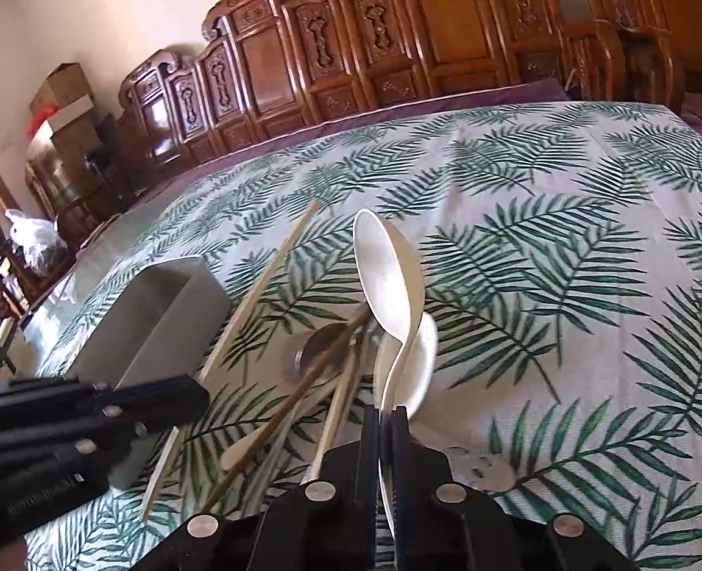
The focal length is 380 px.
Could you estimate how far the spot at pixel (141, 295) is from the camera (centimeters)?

35.2 cm.

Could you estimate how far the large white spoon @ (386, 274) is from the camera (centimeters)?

16.1 cm.

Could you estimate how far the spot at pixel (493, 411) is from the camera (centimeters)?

17.3 cm.

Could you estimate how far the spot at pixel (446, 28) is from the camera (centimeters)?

96.1 cm.

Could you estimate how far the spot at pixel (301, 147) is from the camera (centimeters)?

65.3 cm.

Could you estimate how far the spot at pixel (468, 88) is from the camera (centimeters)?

103.9 cm.

